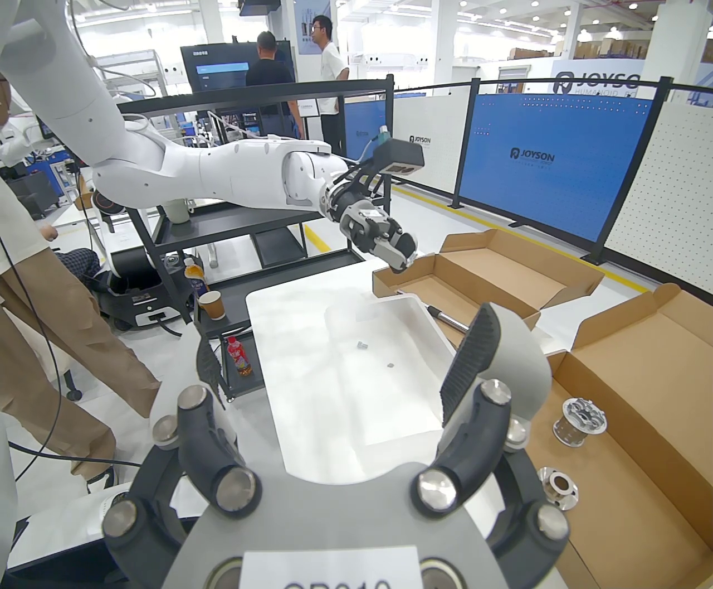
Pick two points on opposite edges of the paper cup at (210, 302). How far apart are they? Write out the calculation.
Physical span ~ 11.8 cm
Endpoints: (208, 291), (214, 320)
Apparent span = sqrt((214 - 208)**2 + (320 - 291)**2) = 30 px
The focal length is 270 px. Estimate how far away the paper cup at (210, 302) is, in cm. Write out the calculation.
Depth = focal length * physical span / apparent span = 270 * 11.8 / 30 = 106.2 cm
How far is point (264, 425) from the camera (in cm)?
114.2
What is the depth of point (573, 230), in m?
1.953
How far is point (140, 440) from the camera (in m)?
1.079
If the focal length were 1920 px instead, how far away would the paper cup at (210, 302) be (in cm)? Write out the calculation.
Depth = focal length * physical span / apparent span = 1920 * 11.8 / 30 = 755.2 cm
